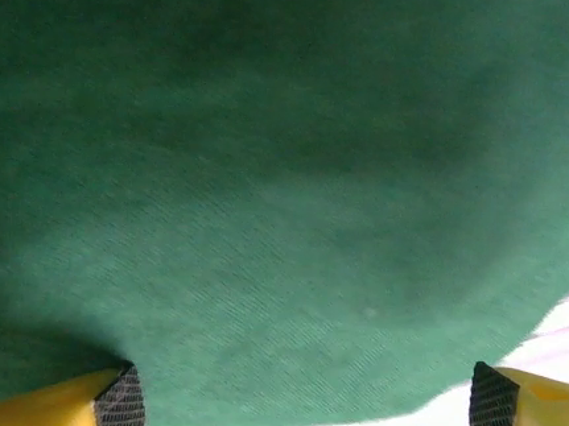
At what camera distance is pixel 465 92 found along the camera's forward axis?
0.264 feet

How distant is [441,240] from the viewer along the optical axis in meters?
0.103

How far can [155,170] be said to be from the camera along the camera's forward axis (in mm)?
76

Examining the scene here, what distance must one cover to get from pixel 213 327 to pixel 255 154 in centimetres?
3.7

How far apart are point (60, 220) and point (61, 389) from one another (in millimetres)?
28

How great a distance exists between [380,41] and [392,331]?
0.072 m

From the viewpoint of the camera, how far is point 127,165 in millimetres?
75

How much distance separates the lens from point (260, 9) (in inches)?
2.52

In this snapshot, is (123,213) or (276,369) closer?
(123,213)

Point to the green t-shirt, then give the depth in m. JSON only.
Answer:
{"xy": [269, 149], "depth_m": 0.078}

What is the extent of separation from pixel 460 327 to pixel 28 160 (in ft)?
0.354

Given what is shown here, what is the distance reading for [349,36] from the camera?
0.229 ft

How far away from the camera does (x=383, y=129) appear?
8.1cm

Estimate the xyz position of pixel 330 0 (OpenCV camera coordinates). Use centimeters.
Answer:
(0.6, -2.7, 6.5)

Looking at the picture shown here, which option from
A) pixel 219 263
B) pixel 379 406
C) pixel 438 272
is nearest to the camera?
pixel 219 263

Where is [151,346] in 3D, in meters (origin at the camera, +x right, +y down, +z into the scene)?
(-0.025, 0.025, 0.098)

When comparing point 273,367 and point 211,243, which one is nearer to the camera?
point 211,243

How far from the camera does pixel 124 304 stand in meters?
0.089
